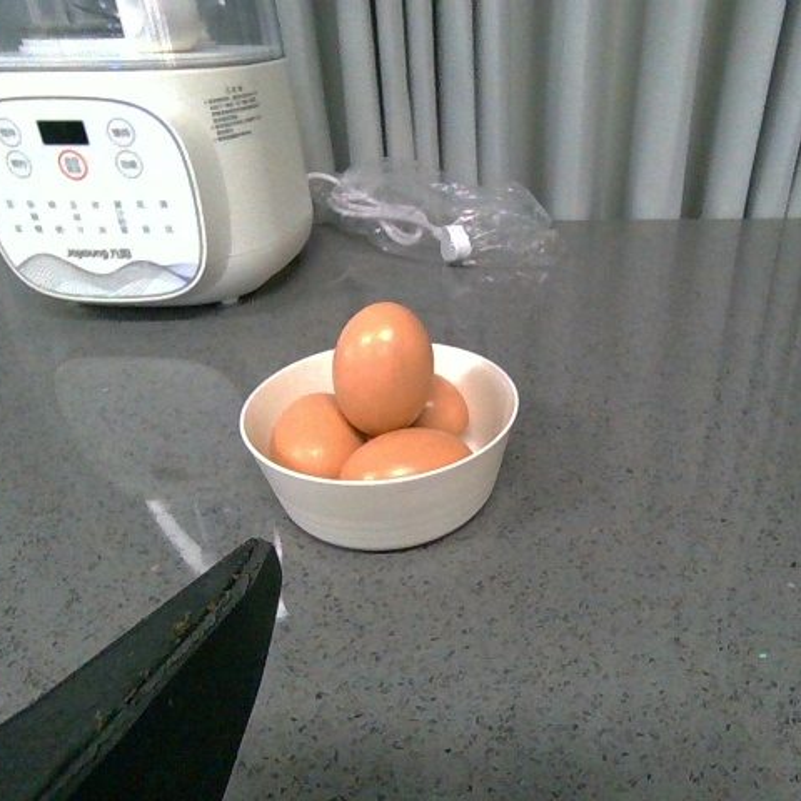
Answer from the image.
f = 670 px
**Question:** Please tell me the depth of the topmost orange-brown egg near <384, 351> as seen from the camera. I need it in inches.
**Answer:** 10.4in or so.

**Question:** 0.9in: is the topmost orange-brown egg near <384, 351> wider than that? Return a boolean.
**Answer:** true

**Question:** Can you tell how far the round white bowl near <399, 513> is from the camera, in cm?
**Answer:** 25.0cm.

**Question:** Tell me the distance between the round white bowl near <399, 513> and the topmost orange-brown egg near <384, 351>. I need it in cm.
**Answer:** Around 6.4cm, point to point.

